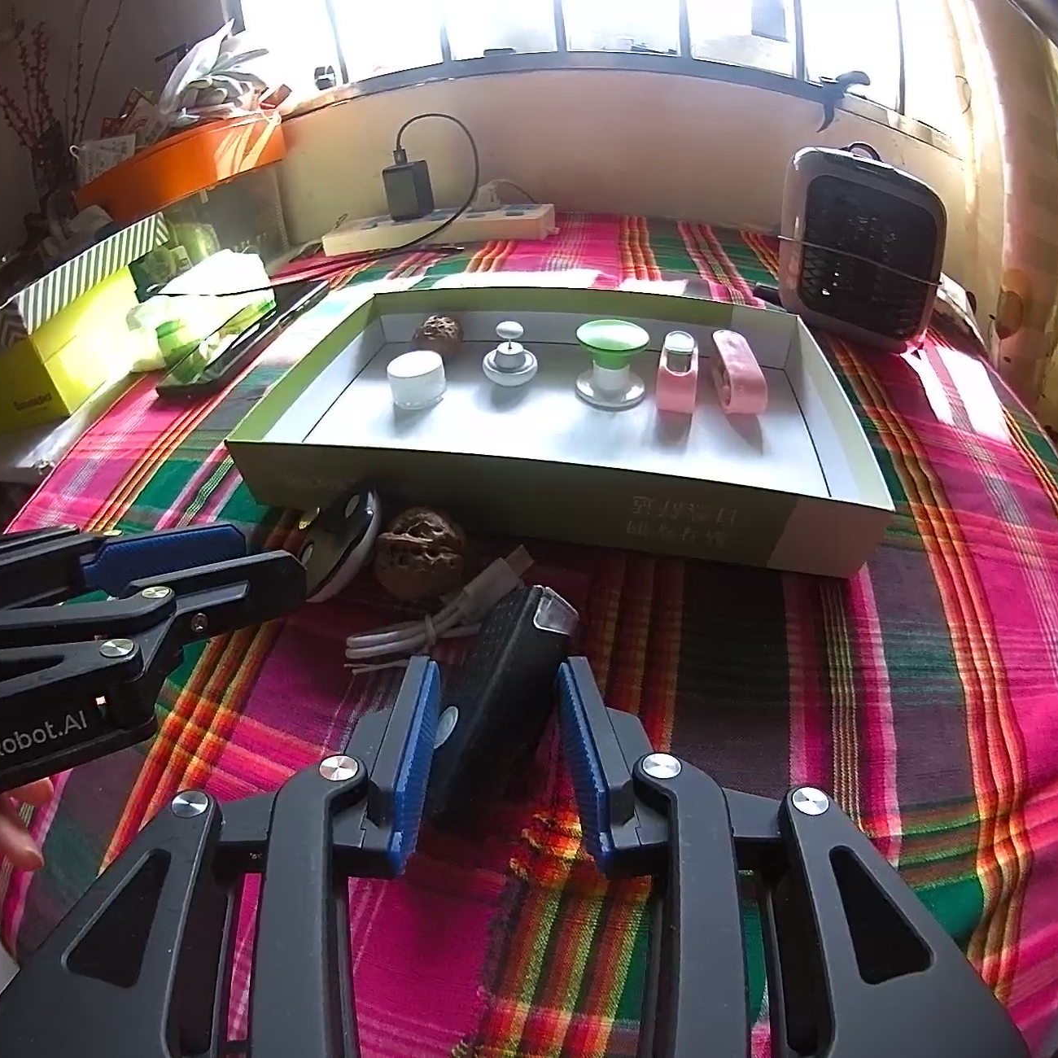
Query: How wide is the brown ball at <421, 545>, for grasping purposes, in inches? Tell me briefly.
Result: 1.1 inches or so.
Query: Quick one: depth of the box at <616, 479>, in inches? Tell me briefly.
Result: Somewhere near 5.6 inches.
